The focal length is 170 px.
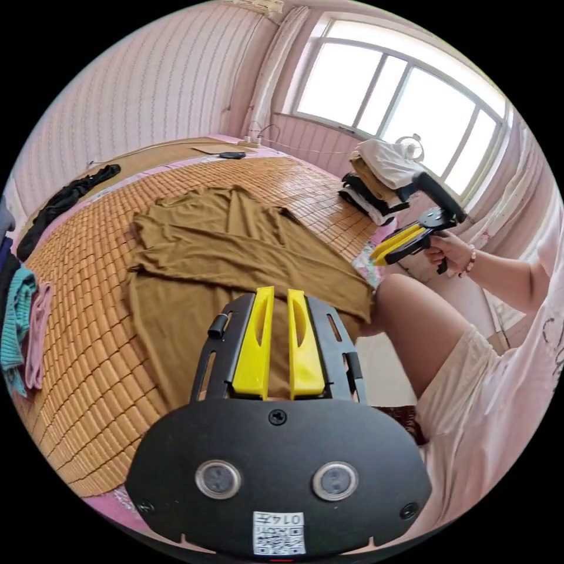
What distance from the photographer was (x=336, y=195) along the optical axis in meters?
0.690

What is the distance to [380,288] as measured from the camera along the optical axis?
40.7 centimetres

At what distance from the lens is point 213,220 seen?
0.368m

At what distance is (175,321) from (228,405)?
0.701 feet

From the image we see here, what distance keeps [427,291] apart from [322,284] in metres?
0.266

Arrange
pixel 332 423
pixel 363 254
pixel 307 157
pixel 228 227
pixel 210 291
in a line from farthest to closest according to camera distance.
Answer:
1. pixel 307 157
2. pixel 363 254
3. pixel 228 227
4. pixel 210 291
5. pixel 332 423

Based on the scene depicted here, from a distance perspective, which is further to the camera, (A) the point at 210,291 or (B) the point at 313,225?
(B) the point at 313,225

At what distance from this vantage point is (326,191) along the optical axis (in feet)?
2.257

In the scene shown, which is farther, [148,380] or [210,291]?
[210,291]

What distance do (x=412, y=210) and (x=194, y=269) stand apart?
1.677 metres

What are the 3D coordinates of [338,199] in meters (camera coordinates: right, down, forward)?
(0.242, -0.394, 0.652)

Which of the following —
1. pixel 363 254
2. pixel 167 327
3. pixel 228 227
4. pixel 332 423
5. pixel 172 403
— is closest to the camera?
pixel 332 423

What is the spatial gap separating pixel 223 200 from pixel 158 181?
332 millimetres

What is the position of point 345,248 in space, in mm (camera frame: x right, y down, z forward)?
(168, -107, 426)

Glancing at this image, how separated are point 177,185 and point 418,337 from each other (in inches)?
32.34

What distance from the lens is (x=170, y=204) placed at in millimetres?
364

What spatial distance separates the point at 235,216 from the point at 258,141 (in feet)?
3.816

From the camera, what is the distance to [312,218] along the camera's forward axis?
1.565 feet

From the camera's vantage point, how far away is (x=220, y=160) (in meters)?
0.675

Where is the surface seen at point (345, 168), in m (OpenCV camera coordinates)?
(0.578, -1.122, 1.258)

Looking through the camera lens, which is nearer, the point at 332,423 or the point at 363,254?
the point at 332,423

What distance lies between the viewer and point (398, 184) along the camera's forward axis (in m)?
0.412

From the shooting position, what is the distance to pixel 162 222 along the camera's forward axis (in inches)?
12.63
